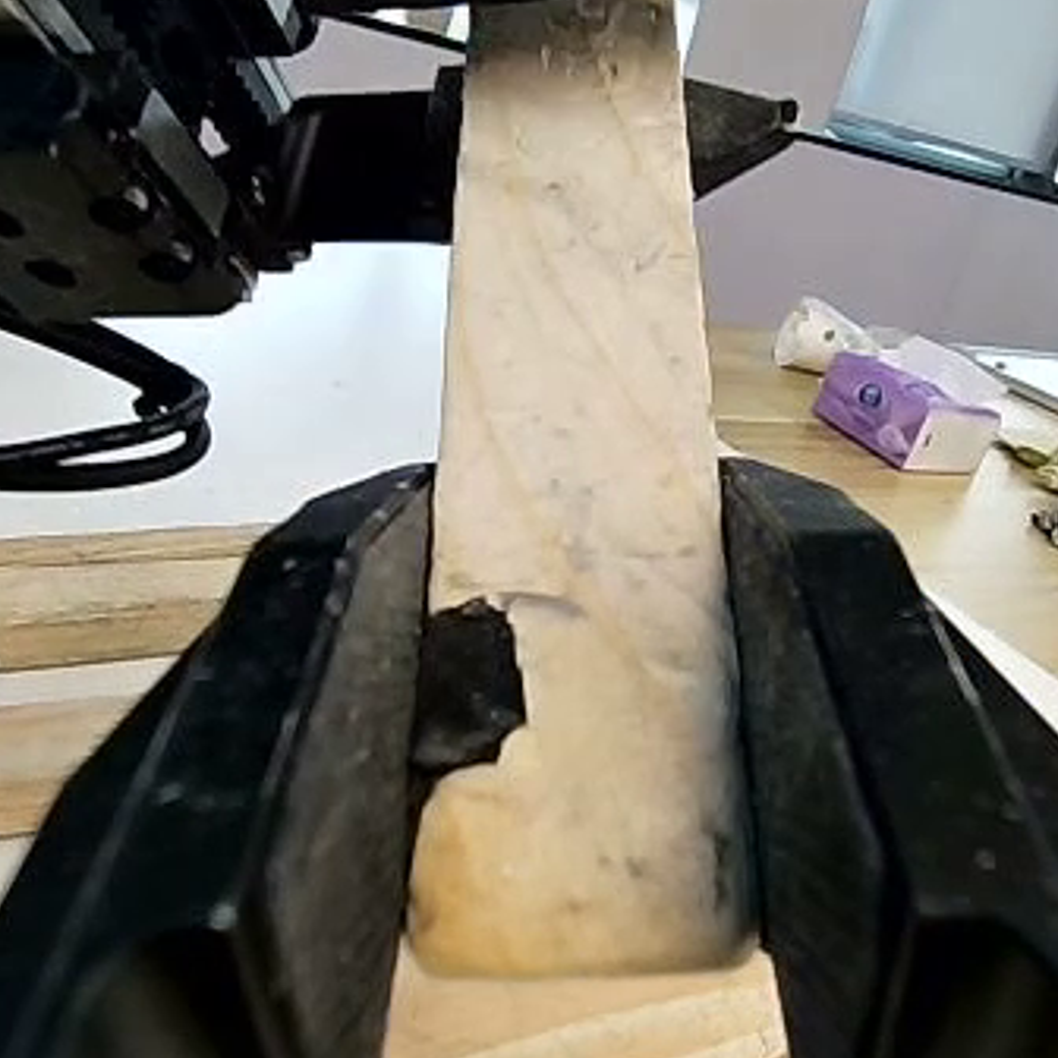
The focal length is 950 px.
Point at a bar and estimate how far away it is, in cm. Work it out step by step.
Location: (574, 395)
Edges: (435, 479), (715, 463)
Size in pixels = √((715 - 435)² + (479 - 463)²) = 280 px
Actual size ≈ 2.8 cm
Distance = focal length × actual size / size in pixels = 950 × 2.8 / 280 = 9.5 cm
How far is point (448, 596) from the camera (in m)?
0.088
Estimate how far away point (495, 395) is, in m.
0.102
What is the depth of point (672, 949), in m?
0.074
